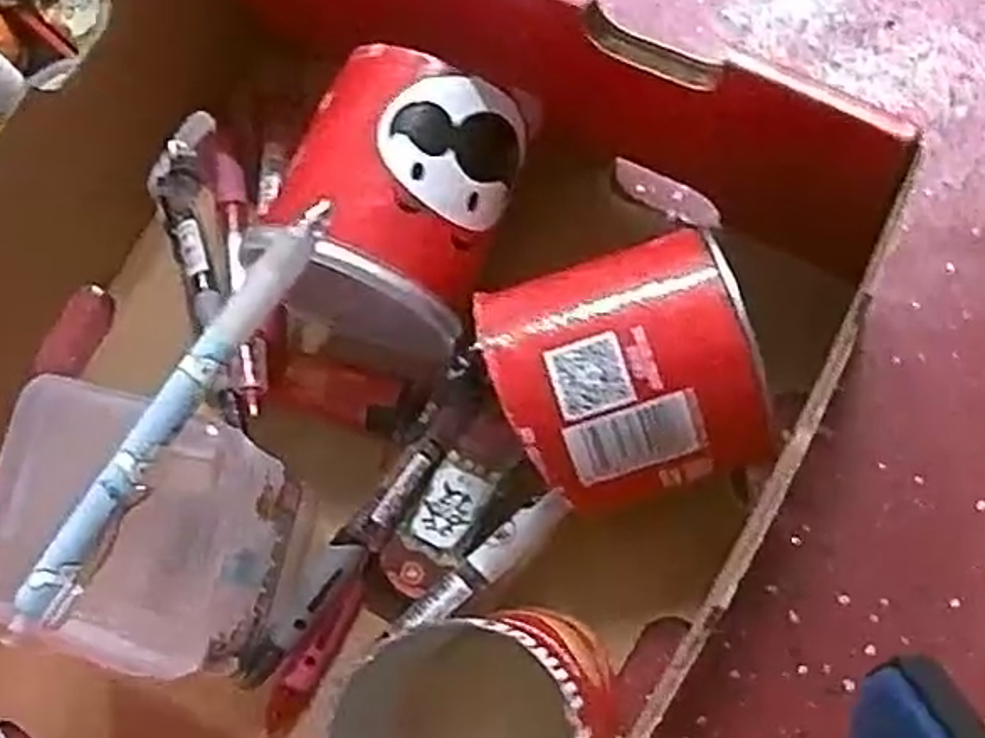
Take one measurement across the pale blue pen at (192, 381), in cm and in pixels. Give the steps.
True size ≈ 13.5 cm
Endpoints: (24, 626), (317, 202)
Apparent size = √((317 - 24)² + (626 - 202)²) = 515 px
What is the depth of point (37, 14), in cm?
56.8
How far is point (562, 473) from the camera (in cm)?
26.1
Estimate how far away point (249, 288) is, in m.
0.264
